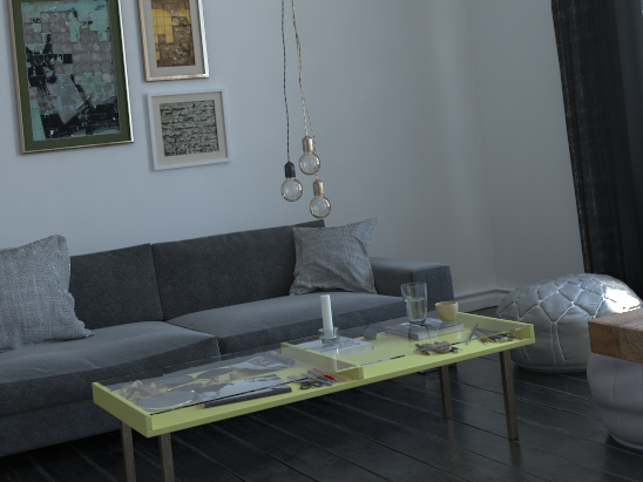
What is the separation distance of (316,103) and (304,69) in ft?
0.68

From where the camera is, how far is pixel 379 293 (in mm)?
5154

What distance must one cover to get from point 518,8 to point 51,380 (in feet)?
10.9

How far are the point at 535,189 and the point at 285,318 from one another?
2.05 m

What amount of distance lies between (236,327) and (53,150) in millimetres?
1448

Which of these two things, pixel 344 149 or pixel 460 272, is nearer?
pixel 344 149

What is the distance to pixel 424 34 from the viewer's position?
618cm

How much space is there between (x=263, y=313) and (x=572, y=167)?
191 cm

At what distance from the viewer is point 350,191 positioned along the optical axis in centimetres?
600

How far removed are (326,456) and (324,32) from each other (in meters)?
2.83

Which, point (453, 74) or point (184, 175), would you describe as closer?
point (184, 175)

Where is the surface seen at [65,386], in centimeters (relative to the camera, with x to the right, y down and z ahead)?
(-97, 54, 414)

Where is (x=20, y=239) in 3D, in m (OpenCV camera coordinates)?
(-1.46, -0.02, 5.21)

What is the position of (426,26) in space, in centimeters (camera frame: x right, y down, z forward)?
(64, -131, 619)

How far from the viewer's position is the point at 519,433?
12.6ft

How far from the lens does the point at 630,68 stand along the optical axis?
193 inches

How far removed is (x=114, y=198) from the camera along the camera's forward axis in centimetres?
540

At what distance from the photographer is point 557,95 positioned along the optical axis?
566cm

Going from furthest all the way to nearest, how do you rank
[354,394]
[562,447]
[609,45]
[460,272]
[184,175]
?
[460,272]
[184,175]
[609,45]
[354,394]
[562,447]

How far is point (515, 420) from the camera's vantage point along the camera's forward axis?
148 inches

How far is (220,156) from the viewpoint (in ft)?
18.5

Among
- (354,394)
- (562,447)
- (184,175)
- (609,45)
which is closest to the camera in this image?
(562,447)

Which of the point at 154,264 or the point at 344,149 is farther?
the point at 344,149
